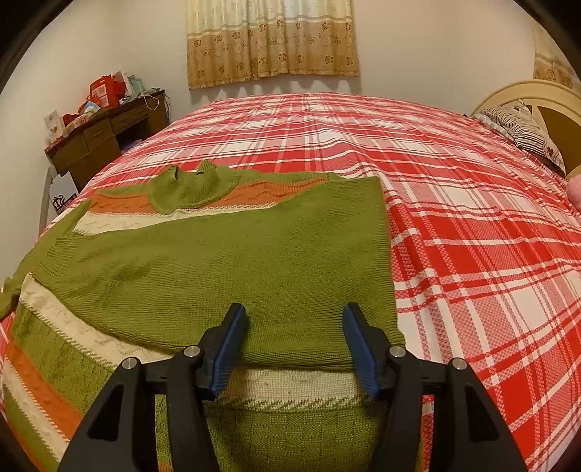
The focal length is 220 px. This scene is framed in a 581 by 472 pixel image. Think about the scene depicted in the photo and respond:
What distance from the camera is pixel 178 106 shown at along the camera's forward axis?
5.494 feet

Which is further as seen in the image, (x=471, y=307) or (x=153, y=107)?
(x=153, y=107)

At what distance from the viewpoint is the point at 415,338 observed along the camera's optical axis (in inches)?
4.39

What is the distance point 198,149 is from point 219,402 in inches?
14.98

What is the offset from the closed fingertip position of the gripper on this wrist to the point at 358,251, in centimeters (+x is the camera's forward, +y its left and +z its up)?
(1.1, -4.1, 3.5)

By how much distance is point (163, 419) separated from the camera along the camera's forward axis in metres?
0.074

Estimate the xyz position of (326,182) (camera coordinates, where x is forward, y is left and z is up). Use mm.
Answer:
(191, -30, 59)

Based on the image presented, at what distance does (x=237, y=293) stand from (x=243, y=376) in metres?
0.050

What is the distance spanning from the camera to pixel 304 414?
0.278 feet

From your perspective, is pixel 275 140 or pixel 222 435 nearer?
pixel 222 435

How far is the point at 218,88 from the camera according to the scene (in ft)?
5.165

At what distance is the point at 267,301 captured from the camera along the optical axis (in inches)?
4.86

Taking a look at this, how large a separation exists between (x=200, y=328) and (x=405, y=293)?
13.0cm

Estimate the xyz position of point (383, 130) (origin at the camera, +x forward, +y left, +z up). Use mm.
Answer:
(386, -186, 246)

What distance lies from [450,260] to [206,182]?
25.0 cm

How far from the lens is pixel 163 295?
0.128 meters

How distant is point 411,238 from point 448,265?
1.55 inches

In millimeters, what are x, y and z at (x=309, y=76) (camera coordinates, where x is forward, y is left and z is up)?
(1493, -141, 1499)

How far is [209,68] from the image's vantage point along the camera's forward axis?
1.374 metres

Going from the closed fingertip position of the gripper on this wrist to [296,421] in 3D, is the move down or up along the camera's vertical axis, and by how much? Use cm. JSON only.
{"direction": "down", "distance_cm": 4.4}

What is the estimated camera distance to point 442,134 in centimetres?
41.7

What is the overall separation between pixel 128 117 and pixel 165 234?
6.231 feet

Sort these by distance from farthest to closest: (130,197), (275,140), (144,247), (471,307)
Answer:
(275,140)
(130,197)
(144,247)
(471,307)

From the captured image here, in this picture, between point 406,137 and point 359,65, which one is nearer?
point 406,137

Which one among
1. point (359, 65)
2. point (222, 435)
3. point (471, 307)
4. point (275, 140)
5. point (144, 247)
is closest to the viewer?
point (222, 435)

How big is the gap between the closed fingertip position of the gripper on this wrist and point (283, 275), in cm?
2.3

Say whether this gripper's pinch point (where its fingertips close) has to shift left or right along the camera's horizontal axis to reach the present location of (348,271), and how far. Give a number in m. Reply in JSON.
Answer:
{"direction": "right", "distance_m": 0.032}
